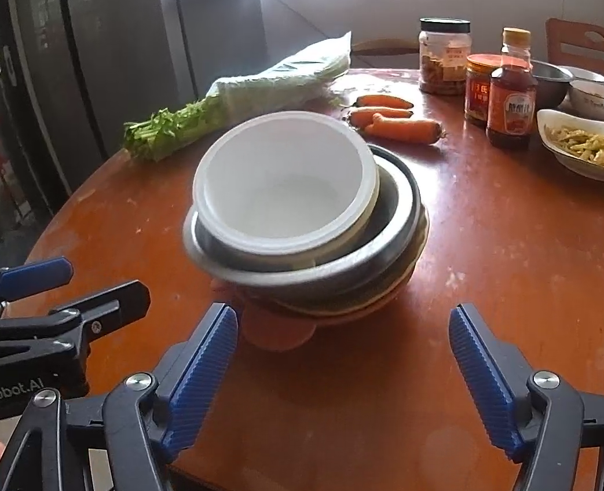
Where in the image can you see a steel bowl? <388, 246>
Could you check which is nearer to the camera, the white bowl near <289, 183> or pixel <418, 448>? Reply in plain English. Closer: pixel <418, 448>
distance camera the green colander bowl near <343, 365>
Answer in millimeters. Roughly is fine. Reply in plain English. This photo doesn't show any green colander bowl.
